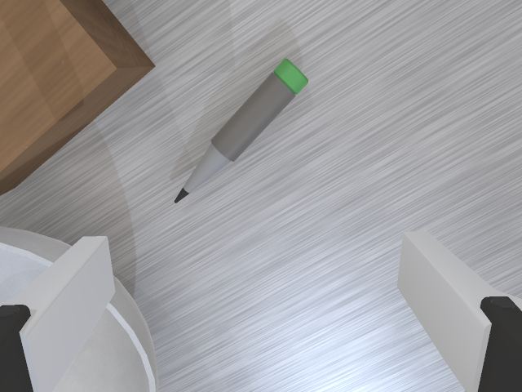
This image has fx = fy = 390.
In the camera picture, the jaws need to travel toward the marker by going up.
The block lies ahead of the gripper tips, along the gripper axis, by 0.033 m.
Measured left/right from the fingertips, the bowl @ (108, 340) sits 0.096 m to the left.
